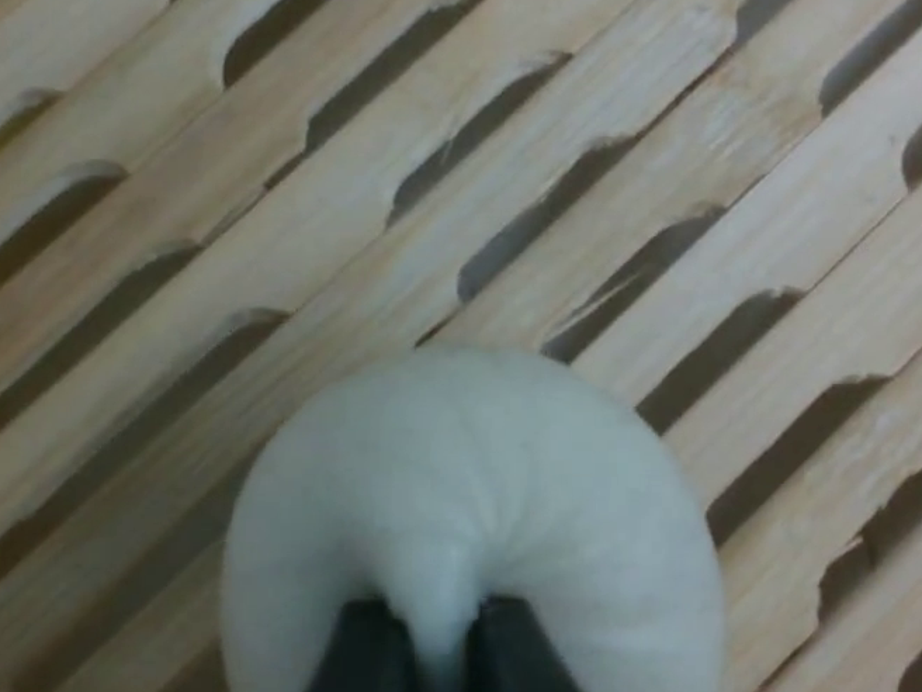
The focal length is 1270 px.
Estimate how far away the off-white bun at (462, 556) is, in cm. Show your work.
Real span ~ 5.0 cm
Endpoints: (232, 527), (722, 590)
Span in pixels = sqrt((722 - 232)**2 + (590 - 527)**2) = 494 px
Depth = focal length * real span / span in pixels = 1270 * 5.0 / 494 = 12.9 cm
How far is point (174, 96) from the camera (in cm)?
16.9
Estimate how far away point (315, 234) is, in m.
0.164
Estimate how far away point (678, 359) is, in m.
0.159
